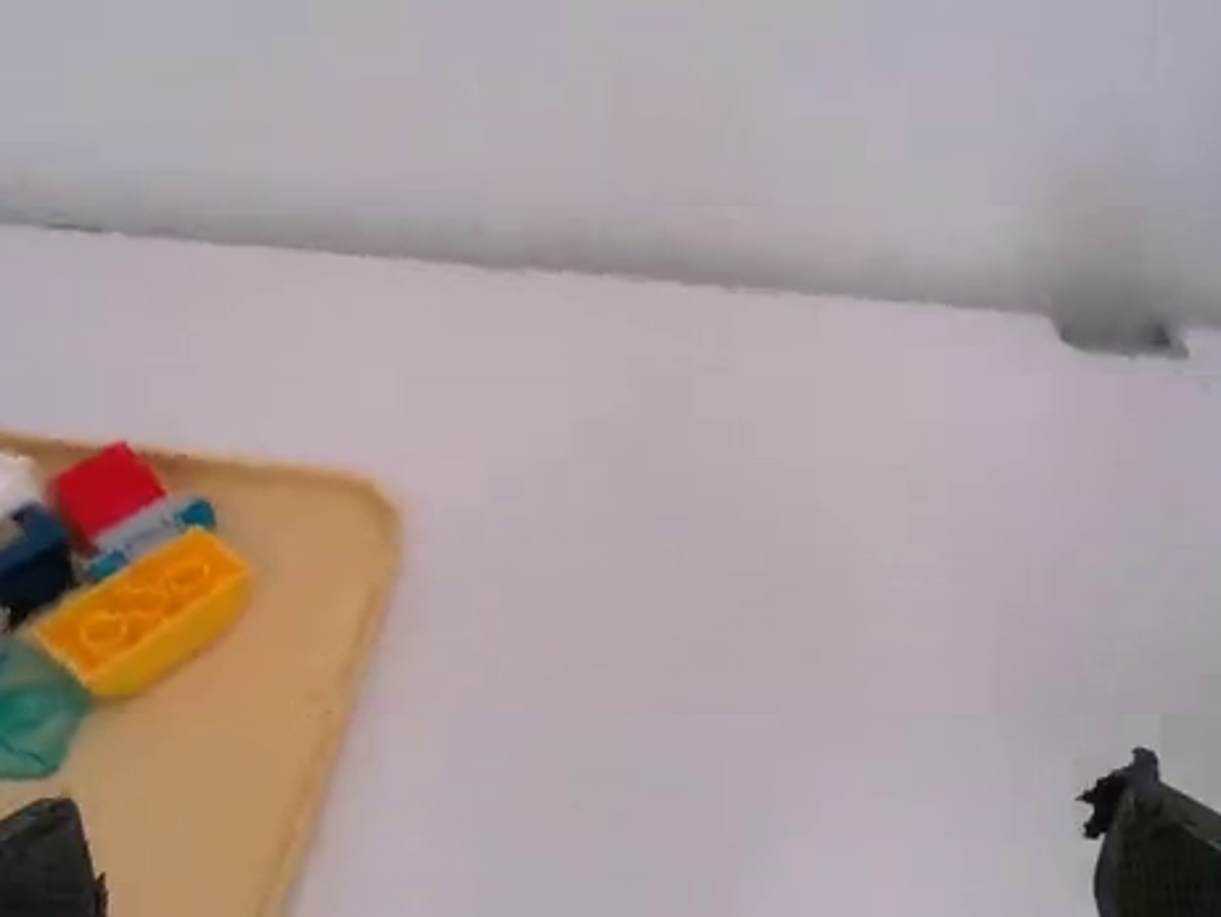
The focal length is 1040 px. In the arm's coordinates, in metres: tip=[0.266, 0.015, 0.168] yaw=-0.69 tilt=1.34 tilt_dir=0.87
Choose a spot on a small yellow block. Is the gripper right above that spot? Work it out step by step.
Small yellow block: at (136, 624)
Going straight down, the gripper lands: below the picture
Offset right in the picture ≈ -0.144 m
Offset up in the picture ≈ 0.181 m
Picture right, in the arm's axes = (cos(yaw), sin(yaw)) = (cos(-0.69), sin(-0.69)) = (0.771, -0.637)
Picture up, in the arm's axes = (-sin(yaw), cos(yaw)) = (0.637, 0.771)
Move = offset right · picture right + offset up · picture up = -0.144 · (0.771, -0.637) + 0.181 · (0.637, 0.771) = (0.004, 0.231) m
Goal = tip + move = (0.266, 0.015) + (0.004, 0.231) = (0.270, 0.246) m
Distance to move = √(0.004² + 0.231²) = 0.231 m
Lined up (within 0.02 m)? 0.231 ≥ 0.02, so no
